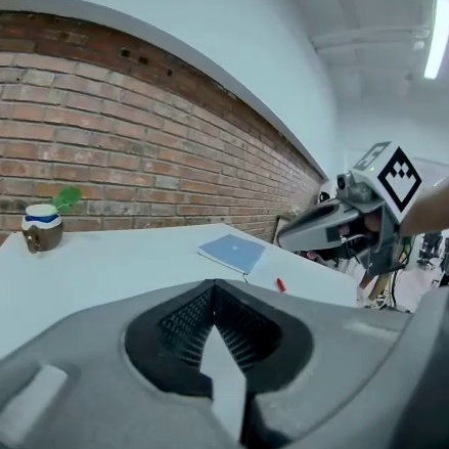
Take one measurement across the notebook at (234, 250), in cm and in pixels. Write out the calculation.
True size ≈ 14.9 cm
Edge pixels: (213, 240), (257, 261)
Size in the image = √((257 - 213)² + (261 - 240)²) = 49 px
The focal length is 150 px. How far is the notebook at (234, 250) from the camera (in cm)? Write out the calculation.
Distance from the camera = focal length × true size / size in the image = 150 × 14.9 / 49 = 45.6 cm
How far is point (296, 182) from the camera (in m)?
1.66
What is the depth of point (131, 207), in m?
0.56
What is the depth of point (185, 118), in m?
0.63
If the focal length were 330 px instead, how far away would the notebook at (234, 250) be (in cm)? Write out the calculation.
Distance from the camera = focal length × true size / size in the image = 330 × 14.9 / 49 = 100.3 cm
